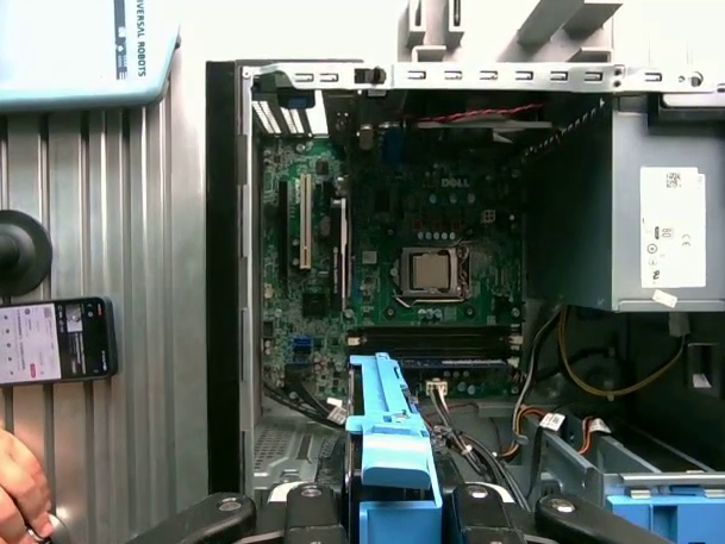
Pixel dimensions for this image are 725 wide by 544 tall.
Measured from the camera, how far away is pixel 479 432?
45.3 centimetres

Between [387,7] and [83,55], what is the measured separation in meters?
0.285

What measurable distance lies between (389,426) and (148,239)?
1.264ft

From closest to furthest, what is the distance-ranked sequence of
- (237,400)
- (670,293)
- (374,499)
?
(374,499), (237,400), (670,293)

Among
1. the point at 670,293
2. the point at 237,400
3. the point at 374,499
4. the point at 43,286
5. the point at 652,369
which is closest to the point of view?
the point at 374,499

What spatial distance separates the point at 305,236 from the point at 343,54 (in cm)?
18.4

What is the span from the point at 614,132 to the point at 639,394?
252 mm

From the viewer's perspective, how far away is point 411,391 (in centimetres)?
42.5

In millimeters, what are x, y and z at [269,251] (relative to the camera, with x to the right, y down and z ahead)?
(-87, -19, 439)

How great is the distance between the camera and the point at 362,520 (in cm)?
11.4

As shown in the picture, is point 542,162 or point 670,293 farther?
point 542,162

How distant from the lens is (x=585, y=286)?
341 millimetres

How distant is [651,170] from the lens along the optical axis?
1.001 ft

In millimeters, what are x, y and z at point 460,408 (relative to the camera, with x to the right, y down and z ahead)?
(93, 131, 452)

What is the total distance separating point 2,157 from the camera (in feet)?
1.477

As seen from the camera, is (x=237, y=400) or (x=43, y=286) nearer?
(x=237, y=400)

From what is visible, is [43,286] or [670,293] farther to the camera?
[43,286]

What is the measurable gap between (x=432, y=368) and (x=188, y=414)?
0.240m

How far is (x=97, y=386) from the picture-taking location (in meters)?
0.451

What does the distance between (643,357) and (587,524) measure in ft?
1.295

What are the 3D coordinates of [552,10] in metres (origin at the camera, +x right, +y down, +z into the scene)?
(0.163, -0.224, 0.401)

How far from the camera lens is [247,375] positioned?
0.949 ft

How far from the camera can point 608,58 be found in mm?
417
